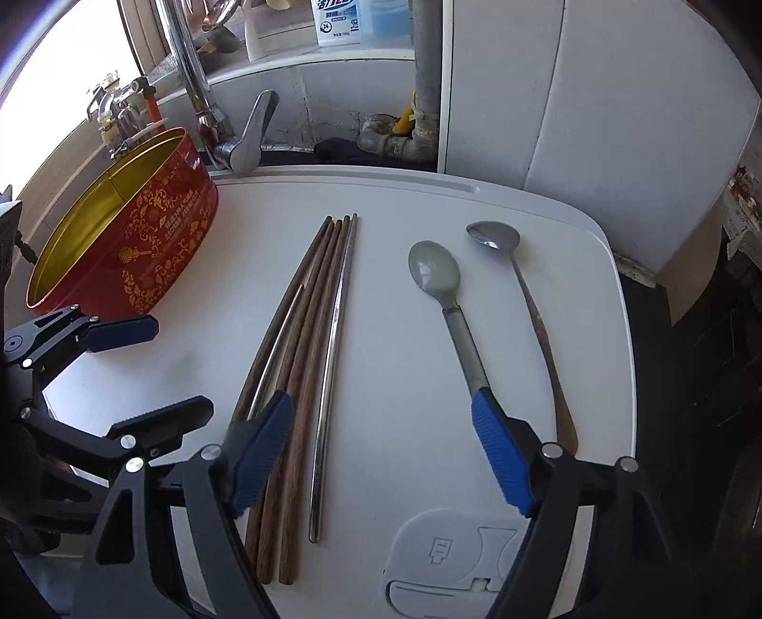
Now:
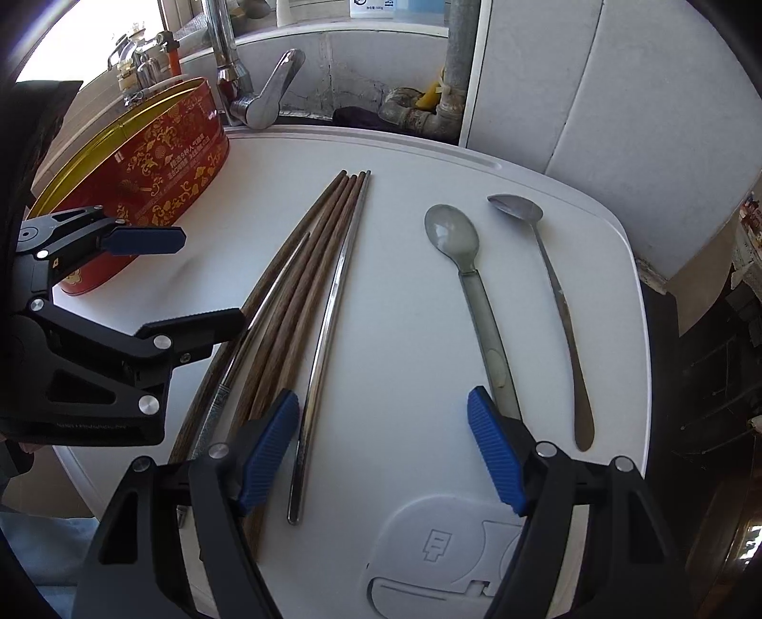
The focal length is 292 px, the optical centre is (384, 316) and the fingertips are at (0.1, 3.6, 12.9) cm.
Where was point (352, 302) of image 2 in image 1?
[348, 351]
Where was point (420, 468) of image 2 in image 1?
[421, 487]
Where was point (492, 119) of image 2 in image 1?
[467, 141]
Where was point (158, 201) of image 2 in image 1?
[159, 261]
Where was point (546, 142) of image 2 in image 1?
[521, 157]
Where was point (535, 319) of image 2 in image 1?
[515, 346]
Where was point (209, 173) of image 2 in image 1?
[203, 226]
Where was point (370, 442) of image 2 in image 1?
[376, 468]
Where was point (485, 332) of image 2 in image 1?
[469, 363]
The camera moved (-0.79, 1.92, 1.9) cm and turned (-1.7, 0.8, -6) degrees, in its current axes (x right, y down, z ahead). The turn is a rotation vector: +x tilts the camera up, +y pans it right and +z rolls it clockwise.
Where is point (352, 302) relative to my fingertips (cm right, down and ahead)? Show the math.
Match in image 1: (348, 351)
Lens distortion: small
Without the rotation = (348, 351) rotated by (1.7, -0.8, 6) degrees = (341, 338)
Disparity in y = 338 − 302 = 36 px
Pixels from centre = 338 − 316 = 22 px
Depth = (focal length × move down − pixels from centre × move ahead) ÷ disparity = (292 × 1.92 − 22 × 1.9) ÷ 36 = (560.64 − 41.8) ÷ 36 = 518.84 ÷ 36 = 14.4 cm
Right of the camera = (x − centre x) × depth ÷ focal length = (352 − 384) × 14.4 ÷ 292 = -1.6 cm
Down from the camera = (y − centre y) × depth ÷ focal length = (302 − 316) × 14.4 ÷ 292 = -0.7 cm
From the fingertips = (right, down, depth) − fingertips = (-1.6, -0.7, 14.4) − (0.1, 3.6, 12.9) = (-1.7, -4.3, 1.5) cm
Between the fingers? no
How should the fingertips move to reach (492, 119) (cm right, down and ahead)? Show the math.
Match in image 1: (467, 141)
Lens distortion: too large to triangulate
Estimated depth ≈ 21.7 cm
Right of the camera ≈ 10.3 cm
Down from the camera ≈ -18.8 cm
From the fingertips = (right, down, depth) − fingertips = (10.3, -18.8, 21.7) − (0.1, 3.6, 12.9) = (10.2, -22.4, 8.8) cm
Between the fingers? no
